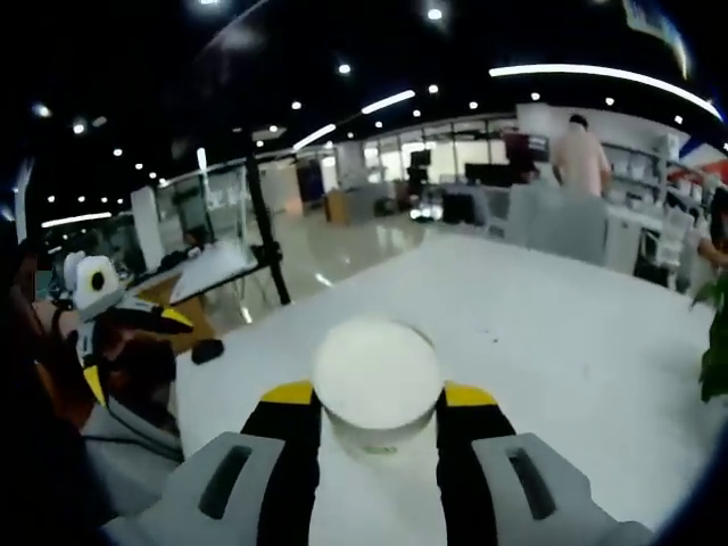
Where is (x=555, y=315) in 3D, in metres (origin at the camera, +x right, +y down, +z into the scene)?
(0.423, 0.091, 0.451)

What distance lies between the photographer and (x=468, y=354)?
408 mm

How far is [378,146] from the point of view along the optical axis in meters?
5.294

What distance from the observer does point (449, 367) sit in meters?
0.387

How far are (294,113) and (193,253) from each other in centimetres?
378.6

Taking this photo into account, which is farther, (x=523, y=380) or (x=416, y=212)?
(x=416, y=212)

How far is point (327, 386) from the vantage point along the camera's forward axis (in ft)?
0.283

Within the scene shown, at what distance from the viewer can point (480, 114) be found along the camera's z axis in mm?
4164

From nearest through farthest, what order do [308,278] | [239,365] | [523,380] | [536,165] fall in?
[523,380] < [239,365] < [536,165] < [308,278]

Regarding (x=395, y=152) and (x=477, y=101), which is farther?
(x=395, y=152)

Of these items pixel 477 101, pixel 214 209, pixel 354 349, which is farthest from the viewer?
pixel 214 209

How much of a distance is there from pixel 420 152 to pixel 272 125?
320.6cm

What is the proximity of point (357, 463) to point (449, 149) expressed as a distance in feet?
19.241

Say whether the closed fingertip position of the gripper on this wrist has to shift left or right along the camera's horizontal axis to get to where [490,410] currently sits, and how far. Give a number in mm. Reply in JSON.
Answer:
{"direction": "right", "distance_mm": 34}

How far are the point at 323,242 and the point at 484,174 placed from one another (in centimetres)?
346.9

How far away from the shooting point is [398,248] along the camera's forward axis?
3.624 m

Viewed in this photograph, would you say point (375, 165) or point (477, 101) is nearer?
point (477, 101)

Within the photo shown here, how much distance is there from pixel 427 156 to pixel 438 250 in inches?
160.28

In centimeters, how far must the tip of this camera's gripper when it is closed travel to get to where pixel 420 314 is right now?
43.4

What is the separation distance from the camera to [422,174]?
15.644 feet

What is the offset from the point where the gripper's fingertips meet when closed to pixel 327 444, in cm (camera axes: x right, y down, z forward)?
(-8.0, 17.9, 14.7)

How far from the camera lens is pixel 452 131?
15.301 ft

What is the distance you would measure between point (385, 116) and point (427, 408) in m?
6.356

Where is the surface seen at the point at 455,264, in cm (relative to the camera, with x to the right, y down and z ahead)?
(27.0, -4.3, 79.1)

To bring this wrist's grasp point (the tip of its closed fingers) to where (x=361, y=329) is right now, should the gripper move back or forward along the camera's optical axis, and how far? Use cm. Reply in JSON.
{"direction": "back", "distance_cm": 2.4}

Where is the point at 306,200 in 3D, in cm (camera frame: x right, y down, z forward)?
(-175.1, -192.4, 569.8)

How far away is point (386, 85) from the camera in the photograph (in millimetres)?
3267
